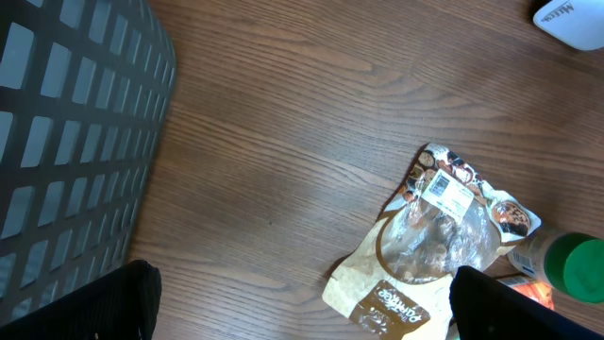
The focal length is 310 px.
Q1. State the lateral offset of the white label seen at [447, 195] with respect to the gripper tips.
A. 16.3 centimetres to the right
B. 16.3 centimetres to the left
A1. A

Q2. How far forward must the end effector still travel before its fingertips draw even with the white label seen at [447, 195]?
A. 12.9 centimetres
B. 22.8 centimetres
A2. B

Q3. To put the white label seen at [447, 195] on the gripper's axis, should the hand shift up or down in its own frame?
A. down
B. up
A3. A

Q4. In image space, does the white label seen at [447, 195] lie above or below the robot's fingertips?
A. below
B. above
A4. B

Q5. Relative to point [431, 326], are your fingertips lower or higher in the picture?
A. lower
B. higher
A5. B

